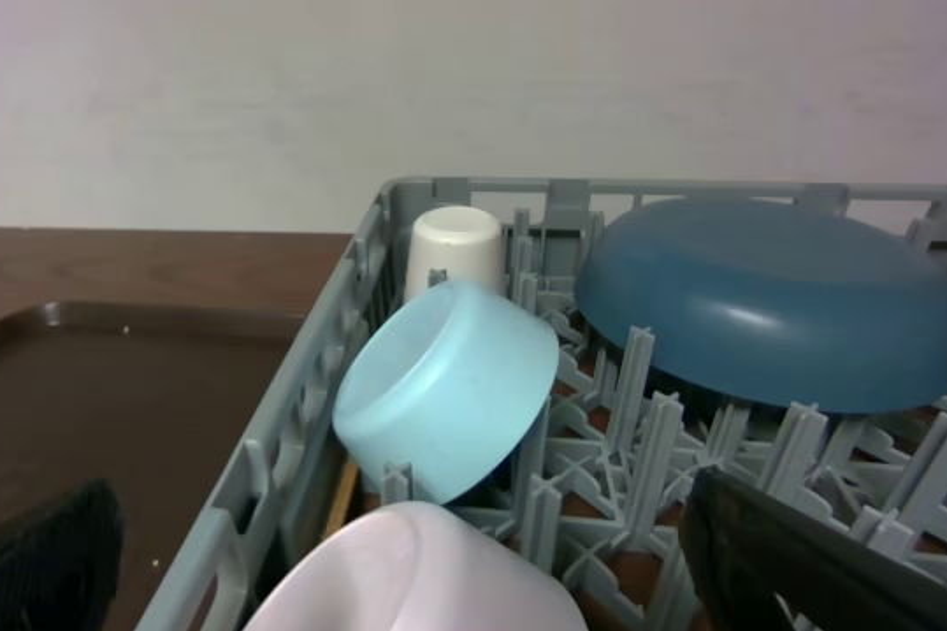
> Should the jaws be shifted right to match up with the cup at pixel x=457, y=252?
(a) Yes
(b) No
a
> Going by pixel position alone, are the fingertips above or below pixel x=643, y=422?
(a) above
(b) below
b
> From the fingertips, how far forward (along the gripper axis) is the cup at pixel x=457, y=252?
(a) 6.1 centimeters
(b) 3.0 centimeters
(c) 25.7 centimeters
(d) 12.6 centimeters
c
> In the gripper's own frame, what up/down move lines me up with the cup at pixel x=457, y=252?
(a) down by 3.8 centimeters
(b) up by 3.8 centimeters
a
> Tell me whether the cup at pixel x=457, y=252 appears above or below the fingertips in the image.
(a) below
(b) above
b
